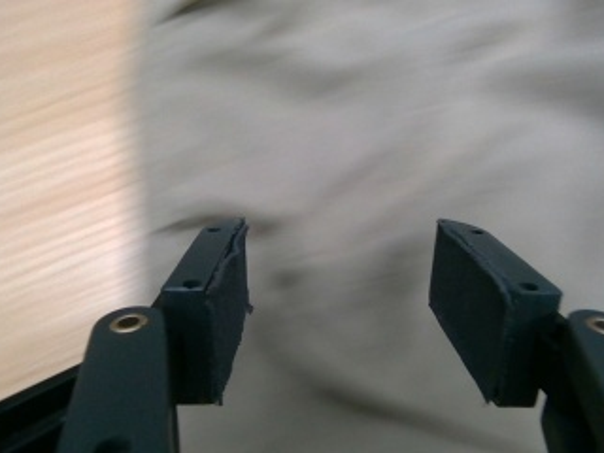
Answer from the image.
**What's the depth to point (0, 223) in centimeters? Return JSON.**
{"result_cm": 14.2}

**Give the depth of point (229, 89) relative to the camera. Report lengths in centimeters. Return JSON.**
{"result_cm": 16.8}

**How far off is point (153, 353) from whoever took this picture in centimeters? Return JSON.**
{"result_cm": 6.0}

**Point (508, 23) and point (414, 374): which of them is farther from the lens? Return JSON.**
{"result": "point (508, 23)"}

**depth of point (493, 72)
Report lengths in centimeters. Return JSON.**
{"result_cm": 16.7}

